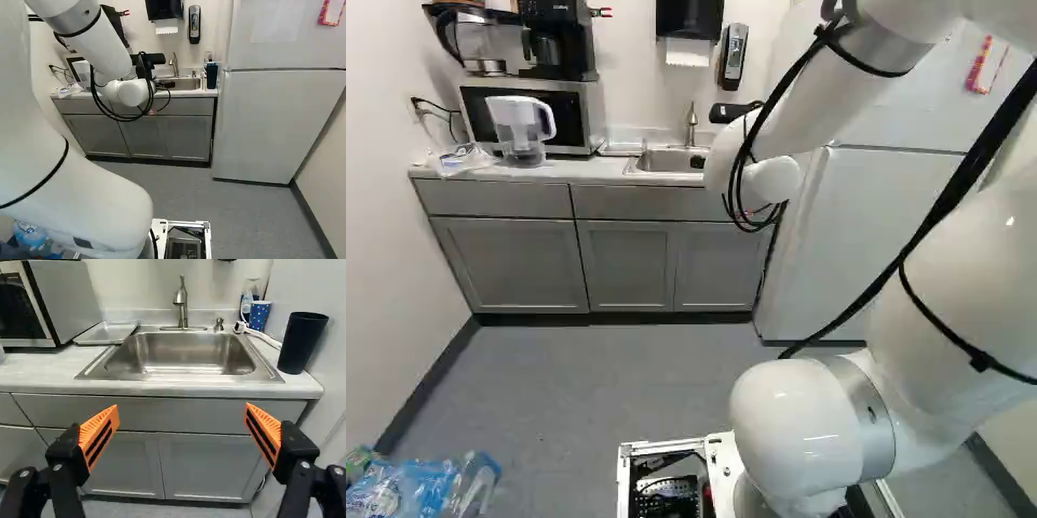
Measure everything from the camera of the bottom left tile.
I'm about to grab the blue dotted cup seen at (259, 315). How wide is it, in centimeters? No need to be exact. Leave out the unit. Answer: 8
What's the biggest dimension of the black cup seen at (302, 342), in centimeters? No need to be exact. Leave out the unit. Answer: 18
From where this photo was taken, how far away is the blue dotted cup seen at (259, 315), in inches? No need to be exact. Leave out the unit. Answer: 30
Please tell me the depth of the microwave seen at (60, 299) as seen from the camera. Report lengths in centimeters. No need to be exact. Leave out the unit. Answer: 63
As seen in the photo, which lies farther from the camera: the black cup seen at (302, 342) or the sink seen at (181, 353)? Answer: sink
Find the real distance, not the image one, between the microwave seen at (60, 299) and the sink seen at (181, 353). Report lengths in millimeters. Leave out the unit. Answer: 587
